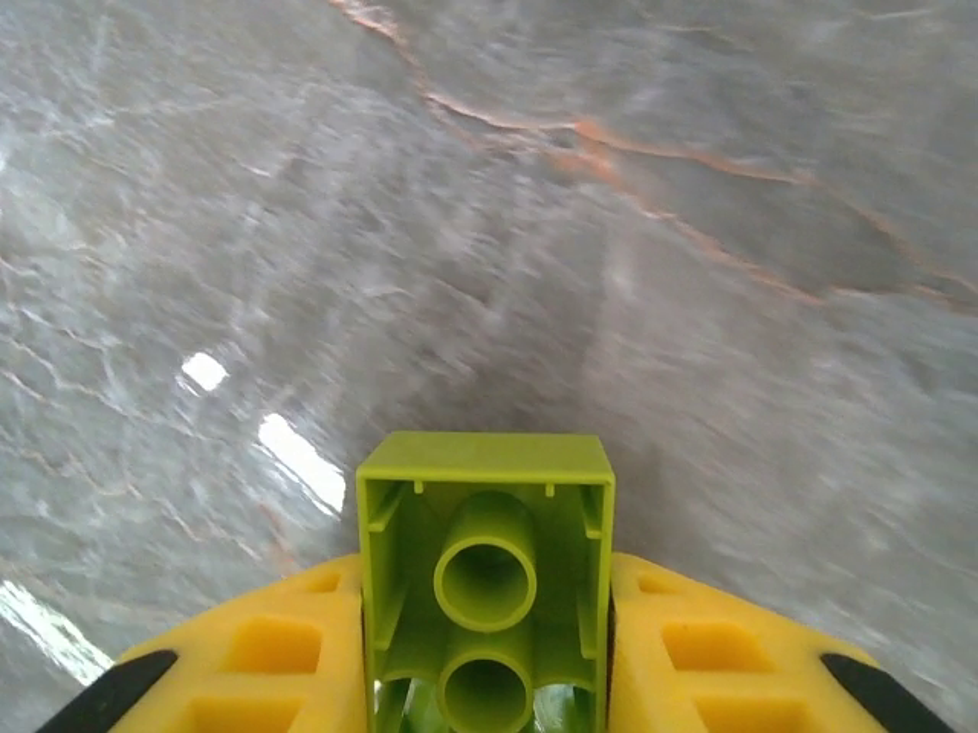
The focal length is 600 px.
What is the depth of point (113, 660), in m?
0.111
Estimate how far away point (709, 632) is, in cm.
7.0
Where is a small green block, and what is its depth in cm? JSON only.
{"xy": [486, 526], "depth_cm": 8.1}
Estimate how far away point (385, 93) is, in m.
0.097
